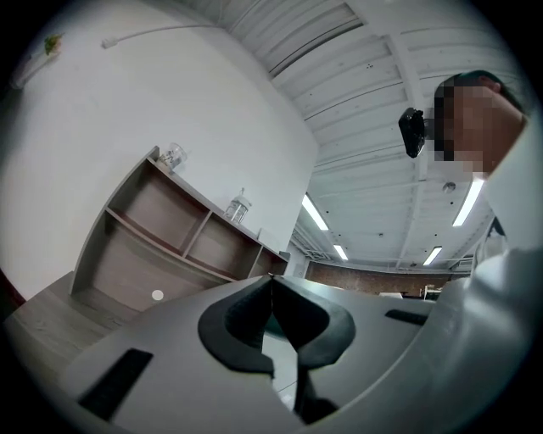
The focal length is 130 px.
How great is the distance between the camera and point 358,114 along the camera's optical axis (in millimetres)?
1062

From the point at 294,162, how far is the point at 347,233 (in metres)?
2.958

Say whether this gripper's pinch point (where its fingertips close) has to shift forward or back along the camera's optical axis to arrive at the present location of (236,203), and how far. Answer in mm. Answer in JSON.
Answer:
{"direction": "forward", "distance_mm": 468}

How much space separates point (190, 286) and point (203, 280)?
0.064 metres

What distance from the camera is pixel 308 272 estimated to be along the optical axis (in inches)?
212.01

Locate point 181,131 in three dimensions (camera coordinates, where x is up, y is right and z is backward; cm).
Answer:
(40.2, -43.2, -47.4)

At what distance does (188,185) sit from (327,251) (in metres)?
5.046

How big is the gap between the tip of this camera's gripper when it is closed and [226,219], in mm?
445

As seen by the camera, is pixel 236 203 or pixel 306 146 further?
pixel 306 146

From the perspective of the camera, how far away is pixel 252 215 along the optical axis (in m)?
0.750

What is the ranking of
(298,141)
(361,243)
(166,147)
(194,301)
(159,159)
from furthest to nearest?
(361,243), (298,141), (166,147), (159,159), (194,301)

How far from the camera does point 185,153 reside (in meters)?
0.433

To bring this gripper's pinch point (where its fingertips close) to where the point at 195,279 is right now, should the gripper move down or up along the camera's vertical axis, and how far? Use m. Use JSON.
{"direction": "down", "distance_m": 0.236}

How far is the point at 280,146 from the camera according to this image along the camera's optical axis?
0.981 metres

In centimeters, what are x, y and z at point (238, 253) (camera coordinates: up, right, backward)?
(-20.6, -17.7, -67.1)

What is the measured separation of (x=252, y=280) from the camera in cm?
9.7

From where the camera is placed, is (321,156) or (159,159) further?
(321,156)

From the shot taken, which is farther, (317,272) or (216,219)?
(317,272)

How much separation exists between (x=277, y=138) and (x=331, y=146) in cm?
102.0

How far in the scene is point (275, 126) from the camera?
3.147 feet

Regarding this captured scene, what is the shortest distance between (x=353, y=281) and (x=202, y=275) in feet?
17.691

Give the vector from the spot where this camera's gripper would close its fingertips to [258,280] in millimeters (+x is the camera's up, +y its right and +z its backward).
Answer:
(0, -19, 12)

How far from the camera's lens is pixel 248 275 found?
55.8 centimetres

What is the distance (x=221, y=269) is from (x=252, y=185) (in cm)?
51.0

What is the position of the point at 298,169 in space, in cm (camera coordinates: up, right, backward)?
(43.3, 25.0, -114.3)

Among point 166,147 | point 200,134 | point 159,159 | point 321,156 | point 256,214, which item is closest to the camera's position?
point 159,159

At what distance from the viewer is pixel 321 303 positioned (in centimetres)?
6.2
